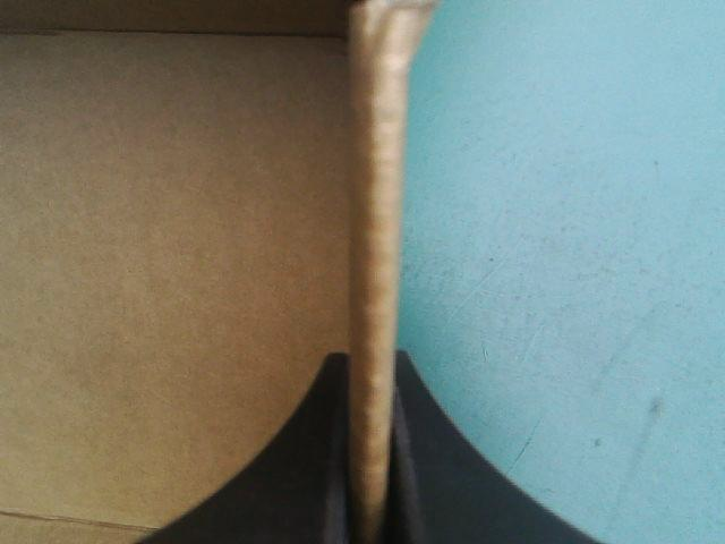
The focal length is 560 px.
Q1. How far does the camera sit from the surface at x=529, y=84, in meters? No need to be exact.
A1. Maybe 0.37 m.

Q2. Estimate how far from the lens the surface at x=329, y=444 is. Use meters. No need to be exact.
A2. 0.08 m, roughly.

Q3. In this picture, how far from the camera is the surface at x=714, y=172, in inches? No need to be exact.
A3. That's 14 in.

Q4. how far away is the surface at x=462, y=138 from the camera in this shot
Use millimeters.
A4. Roughly 372 mm.

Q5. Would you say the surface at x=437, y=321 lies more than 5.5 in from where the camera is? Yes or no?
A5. Yes

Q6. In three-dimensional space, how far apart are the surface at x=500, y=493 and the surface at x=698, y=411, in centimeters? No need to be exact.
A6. About 30 cm.

